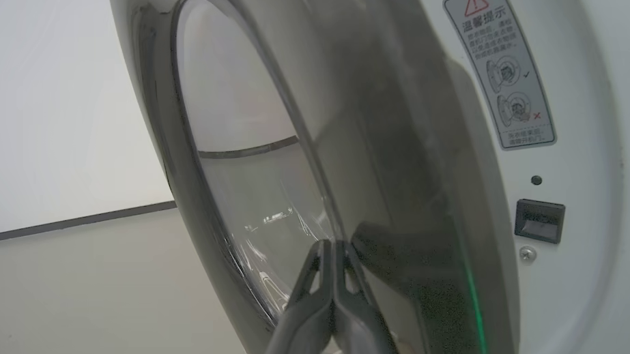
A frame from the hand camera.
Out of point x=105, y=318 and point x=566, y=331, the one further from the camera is point x=105, y=318.
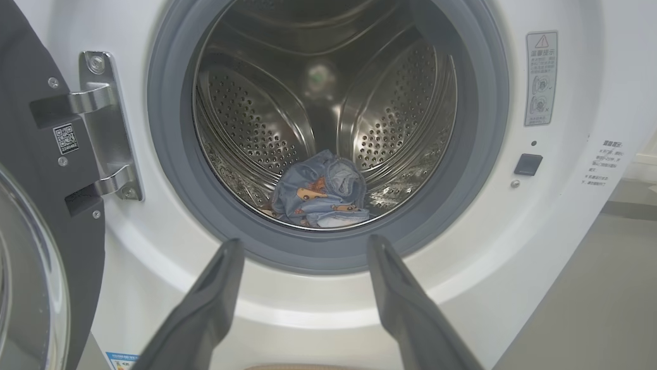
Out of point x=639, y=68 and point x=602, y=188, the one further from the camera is point x=602, y=188.
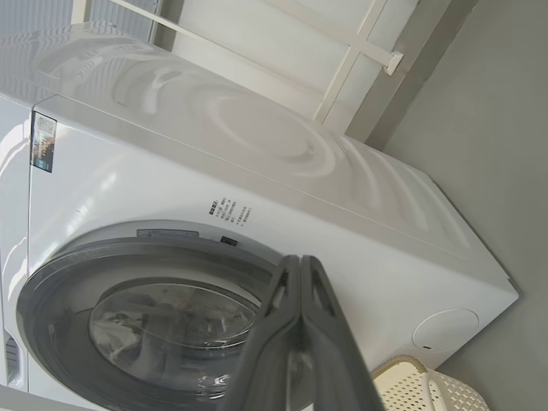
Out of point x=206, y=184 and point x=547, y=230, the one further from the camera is point x=547, y=230.
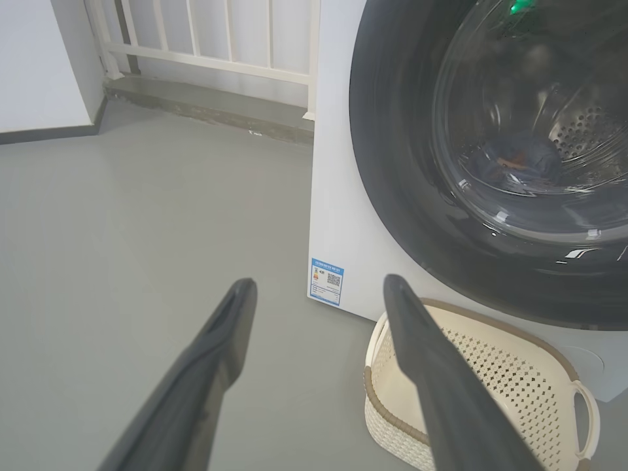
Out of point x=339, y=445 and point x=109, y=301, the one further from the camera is point x=109, y=301.
